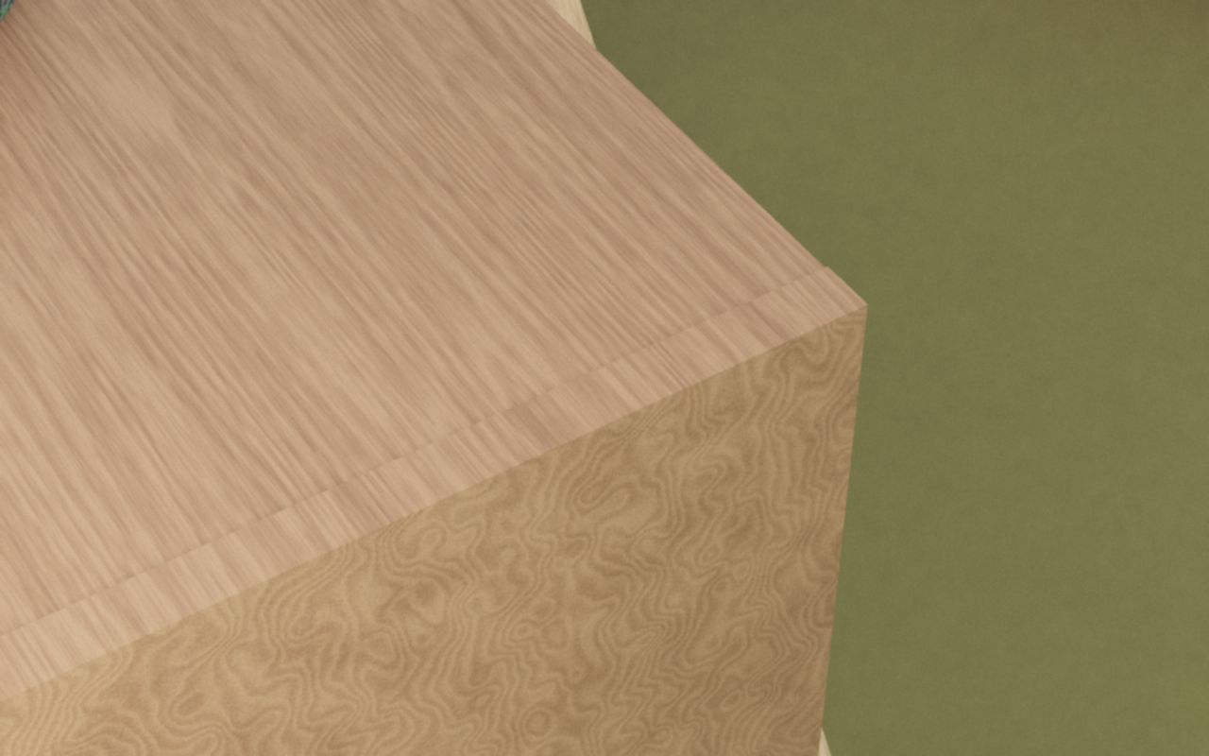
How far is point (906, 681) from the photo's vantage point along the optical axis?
7.591ft

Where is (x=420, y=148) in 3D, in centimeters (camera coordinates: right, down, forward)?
(-5.1, -6.4, 69.7)

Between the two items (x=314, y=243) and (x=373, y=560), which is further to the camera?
(x=314, y=243)

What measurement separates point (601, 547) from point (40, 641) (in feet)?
0.499

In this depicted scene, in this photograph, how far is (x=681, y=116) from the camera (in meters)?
2.901

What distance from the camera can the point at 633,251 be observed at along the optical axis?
667 millimetres

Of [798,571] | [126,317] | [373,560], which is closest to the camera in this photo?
[373,560]

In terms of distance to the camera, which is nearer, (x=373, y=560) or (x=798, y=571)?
(x=373, y=560)

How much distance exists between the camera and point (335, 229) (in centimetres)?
67.2

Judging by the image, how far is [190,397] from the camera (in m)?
0.627

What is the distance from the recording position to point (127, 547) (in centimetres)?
59.1

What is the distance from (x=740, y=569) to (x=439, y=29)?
0.182 metres

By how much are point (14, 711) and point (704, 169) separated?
0.244 m

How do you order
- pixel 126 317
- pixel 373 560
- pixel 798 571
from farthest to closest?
pixel 798 571
pixel 126 317
pixel 373 560

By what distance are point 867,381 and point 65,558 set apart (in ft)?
6.708

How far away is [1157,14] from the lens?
3047 millimetres

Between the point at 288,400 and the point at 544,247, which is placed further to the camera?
the point at 544,247

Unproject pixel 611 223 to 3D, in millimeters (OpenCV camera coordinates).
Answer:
(2, -42, 675)

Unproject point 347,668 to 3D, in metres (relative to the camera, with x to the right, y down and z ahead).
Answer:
(-0.064, 0.072, 0.622)

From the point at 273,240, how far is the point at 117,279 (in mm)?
42

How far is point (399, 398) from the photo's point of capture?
62.7 centimetres

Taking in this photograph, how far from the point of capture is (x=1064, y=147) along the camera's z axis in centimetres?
286.5

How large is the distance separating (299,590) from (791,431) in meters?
0.147
